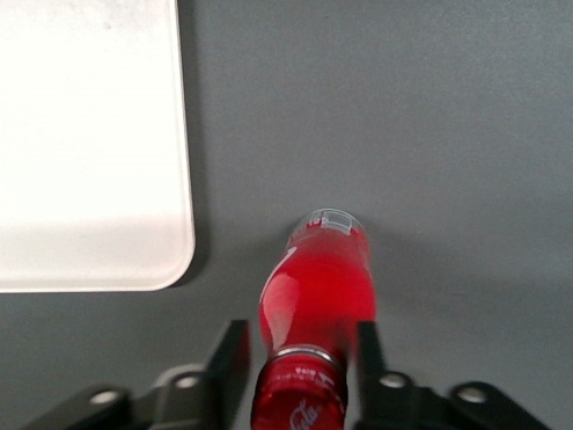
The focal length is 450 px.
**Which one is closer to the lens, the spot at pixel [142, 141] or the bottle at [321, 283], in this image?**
The bottle at [321, 283]

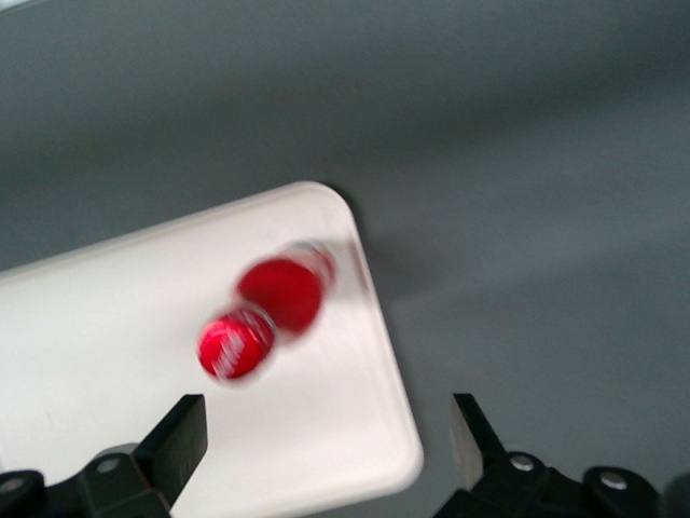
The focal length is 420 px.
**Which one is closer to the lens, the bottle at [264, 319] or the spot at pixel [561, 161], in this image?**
The bottle at [264, 319]

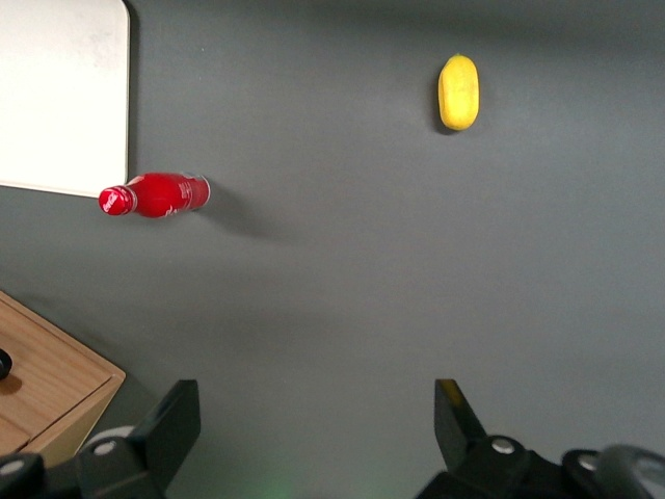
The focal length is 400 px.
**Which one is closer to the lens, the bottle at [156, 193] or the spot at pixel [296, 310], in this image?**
The bottle at [156, 193]

